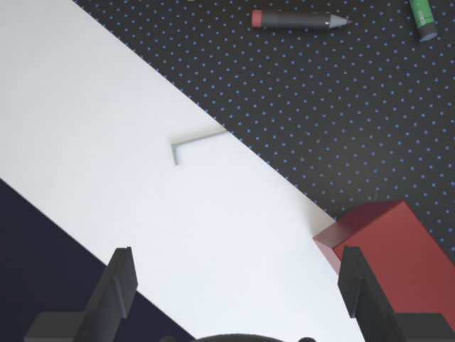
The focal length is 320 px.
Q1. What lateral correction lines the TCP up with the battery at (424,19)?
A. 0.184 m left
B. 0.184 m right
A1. B. 0.184 m right

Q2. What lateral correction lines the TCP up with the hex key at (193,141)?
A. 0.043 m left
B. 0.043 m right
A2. A. 0.043 m left

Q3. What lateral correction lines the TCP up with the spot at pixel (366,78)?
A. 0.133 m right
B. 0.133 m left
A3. A. 0.133 m right

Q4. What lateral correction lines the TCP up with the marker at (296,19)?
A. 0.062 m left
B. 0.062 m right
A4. B. 0.062 m right

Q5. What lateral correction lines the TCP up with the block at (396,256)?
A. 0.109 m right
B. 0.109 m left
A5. A. 0.109 m right

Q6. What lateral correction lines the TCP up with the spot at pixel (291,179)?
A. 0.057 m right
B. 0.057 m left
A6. A. 0.057 m right

